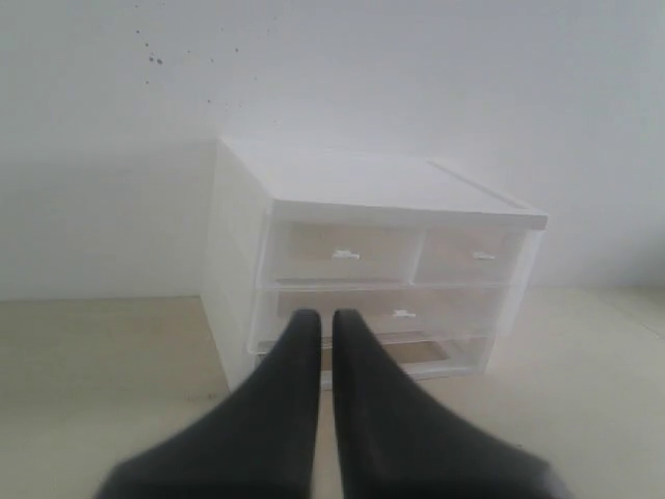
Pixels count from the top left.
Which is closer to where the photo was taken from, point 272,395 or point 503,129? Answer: Point 272,395 sits closer.
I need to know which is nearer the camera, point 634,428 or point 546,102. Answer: Point 634,428 is closer to the camera.
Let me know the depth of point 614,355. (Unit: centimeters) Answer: Maybe 78.2 cm.
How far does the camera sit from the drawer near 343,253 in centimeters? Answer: 53.0 cm.
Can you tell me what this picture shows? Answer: A pale cabinet with drawers stands against a white wall on a light brown floor, with two dark gripper fingers reaching in from the bottom.
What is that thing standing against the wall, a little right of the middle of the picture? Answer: It is a white cabinet with drawers.
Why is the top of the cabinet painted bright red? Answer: It isn't red; the top is white.
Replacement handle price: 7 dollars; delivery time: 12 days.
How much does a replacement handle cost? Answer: A replacement handle costs 7 dollars.
